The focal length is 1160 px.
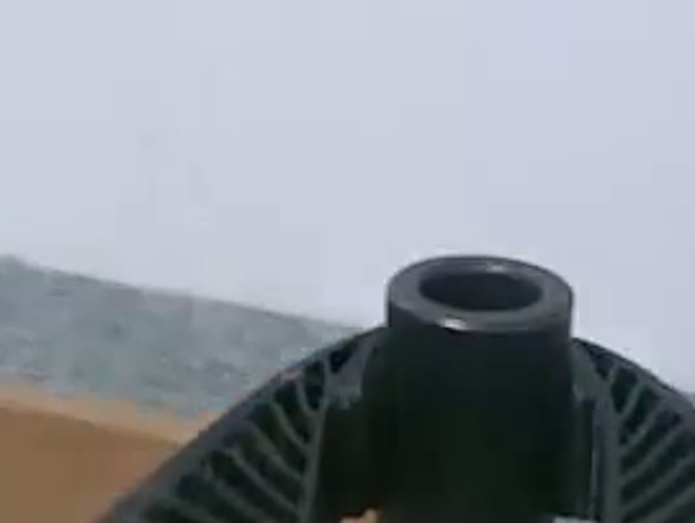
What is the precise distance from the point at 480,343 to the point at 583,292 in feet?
0.748

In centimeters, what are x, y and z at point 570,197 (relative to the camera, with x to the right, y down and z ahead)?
(6.2, -1.7, 32.3)

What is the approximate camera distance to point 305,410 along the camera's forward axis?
4.42 inches

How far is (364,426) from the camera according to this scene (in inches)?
4.66

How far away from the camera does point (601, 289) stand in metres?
0.330

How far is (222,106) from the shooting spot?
1.125 ft

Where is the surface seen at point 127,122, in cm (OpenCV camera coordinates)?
(-6.3, -4.1, 35.3)

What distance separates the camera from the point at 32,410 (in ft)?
0.807

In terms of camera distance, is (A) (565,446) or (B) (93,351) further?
(B) (93,351)

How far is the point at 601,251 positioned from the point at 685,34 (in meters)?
0.067

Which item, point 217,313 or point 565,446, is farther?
point 217,313

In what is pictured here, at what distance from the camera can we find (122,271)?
1.212 feet

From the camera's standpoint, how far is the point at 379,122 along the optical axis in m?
0.331

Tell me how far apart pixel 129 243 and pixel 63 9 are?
72mm

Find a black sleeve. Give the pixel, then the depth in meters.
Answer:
(469, 434), 0.115 meters

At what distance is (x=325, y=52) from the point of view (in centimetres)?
32.9

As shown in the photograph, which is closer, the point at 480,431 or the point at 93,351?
the point at 480,431

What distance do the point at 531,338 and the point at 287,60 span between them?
233mm
